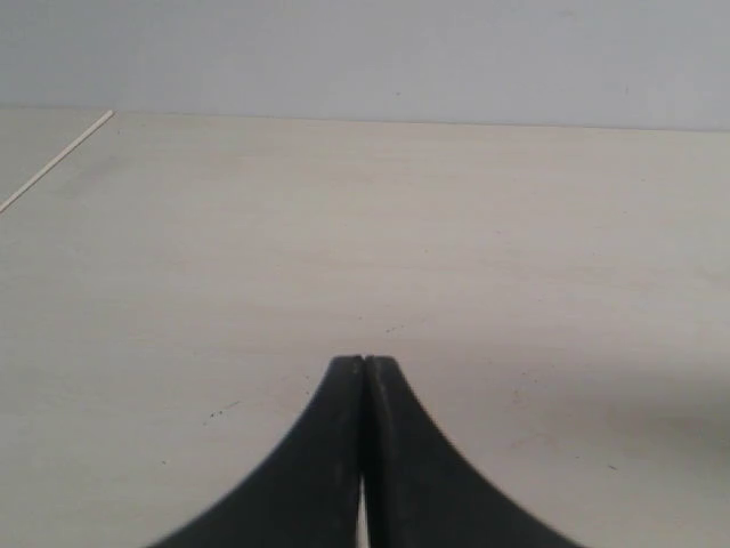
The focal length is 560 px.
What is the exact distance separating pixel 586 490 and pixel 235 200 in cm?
36.9

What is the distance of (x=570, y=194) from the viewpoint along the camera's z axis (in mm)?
529

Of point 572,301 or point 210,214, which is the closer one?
point 572,301

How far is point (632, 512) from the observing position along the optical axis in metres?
0.279

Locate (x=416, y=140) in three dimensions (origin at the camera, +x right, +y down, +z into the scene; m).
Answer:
(0.060, -0.120, 0.625)

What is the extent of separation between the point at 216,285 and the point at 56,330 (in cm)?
10.8

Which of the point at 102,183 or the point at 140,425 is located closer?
the point at 140,425

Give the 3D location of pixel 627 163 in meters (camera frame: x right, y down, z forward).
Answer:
(0.270, -0.086, 0.578)

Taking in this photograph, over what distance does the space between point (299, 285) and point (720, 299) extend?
30.6 cm

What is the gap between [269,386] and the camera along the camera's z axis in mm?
343

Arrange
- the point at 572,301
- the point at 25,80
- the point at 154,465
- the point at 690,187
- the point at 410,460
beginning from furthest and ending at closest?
1. the point at 25,80
2. the point at 690,187
3. the point at 572,301
4. the point at 154,465
5. the point at 410,460

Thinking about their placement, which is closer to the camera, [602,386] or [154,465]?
[154,465]

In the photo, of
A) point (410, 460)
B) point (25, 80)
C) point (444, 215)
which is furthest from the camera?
point (25, 80)

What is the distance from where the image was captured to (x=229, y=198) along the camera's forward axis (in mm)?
523

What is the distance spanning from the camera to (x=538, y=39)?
23.25 inches

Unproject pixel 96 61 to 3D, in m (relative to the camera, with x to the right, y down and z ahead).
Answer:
(-0.306, -0.215, 0.650)

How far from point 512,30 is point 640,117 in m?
0.180

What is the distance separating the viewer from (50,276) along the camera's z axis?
430 millimetres

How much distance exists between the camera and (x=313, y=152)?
602mm

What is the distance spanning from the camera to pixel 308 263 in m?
0.443

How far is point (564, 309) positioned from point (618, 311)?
38 millimetres

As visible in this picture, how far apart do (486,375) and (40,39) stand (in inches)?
24.20

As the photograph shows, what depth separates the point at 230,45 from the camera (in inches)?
24.55
